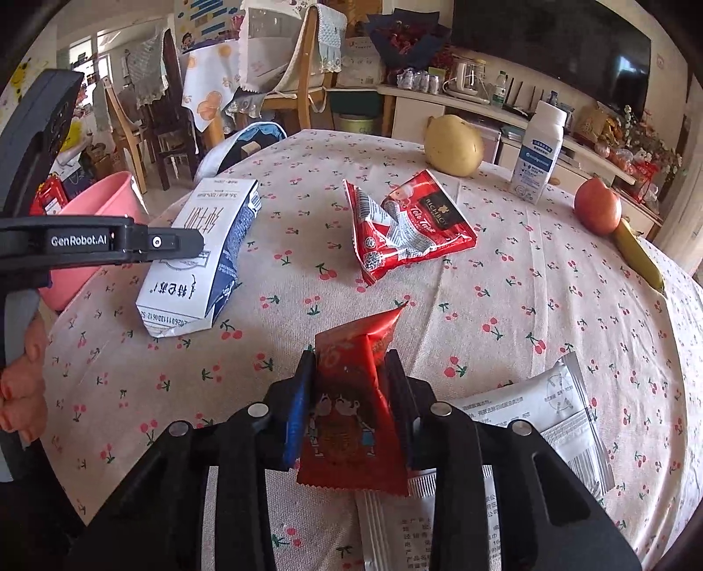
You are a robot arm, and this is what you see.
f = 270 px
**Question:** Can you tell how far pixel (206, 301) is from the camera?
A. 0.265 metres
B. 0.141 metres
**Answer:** B

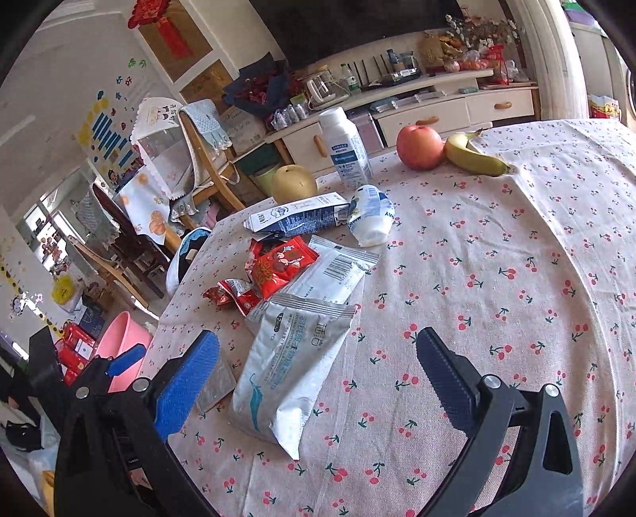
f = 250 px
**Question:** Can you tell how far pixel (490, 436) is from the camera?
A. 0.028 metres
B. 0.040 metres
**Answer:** B

